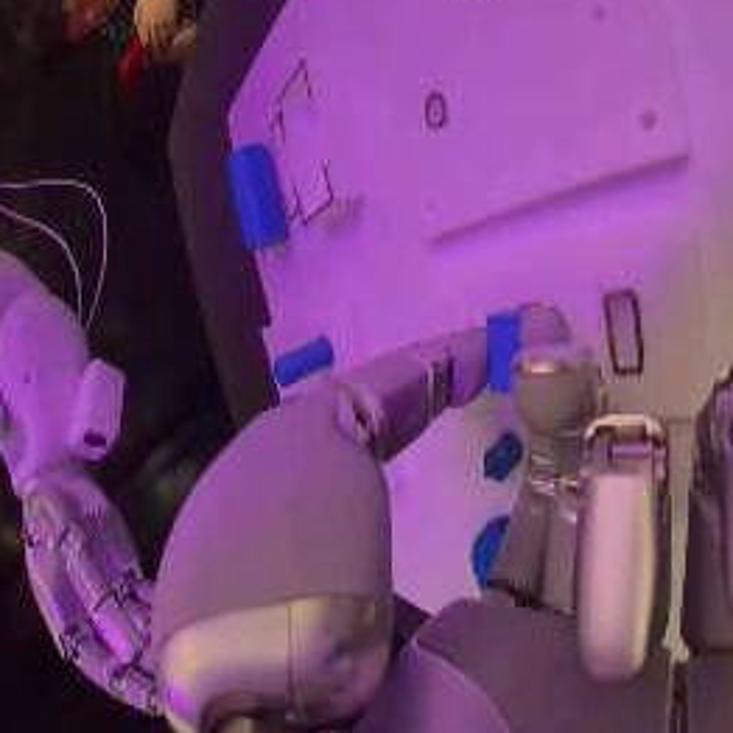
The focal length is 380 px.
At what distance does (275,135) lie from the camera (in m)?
0.248

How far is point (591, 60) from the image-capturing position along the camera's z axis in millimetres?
90

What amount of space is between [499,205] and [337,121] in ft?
0.349

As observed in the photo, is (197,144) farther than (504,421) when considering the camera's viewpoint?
Yes

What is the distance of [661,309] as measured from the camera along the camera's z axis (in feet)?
0.309

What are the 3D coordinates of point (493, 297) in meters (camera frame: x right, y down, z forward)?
(0.051, -0.023, 0.148)

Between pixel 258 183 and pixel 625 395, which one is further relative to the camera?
pixel 258 183

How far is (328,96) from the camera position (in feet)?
0.620

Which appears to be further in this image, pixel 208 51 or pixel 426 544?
pixel 208 51

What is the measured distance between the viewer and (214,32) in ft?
1.104

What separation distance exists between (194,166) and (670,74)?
20.82 inches

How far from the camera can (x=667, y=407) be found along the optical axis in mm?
98

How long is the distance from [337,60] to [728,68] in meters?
0.184

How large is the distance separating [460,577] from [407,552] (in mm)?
57

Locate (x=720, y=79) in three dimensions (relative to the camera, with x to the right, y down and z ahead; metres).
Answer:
(0.093, -0.068, 0.063)

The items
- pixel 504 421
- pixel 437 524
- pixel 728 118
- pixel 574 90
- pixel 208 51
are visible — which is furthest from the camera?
pixel 208 51

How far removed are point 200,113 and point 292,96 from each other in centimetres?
28.8

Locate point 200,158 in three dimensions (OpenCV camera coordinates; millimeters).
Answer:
(-217, -204, 444)

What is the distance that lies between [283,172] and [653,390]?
0.245 meters

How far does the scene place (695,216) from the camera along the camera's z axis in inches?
3.14

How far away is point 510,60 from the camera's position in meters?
0.112

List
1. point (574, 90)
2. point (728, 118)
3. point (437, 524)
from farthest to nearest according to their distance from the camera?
point (437, 524) → point (574, 90) → point (728, 118)

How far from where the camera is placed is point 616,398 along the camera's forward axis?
112mm
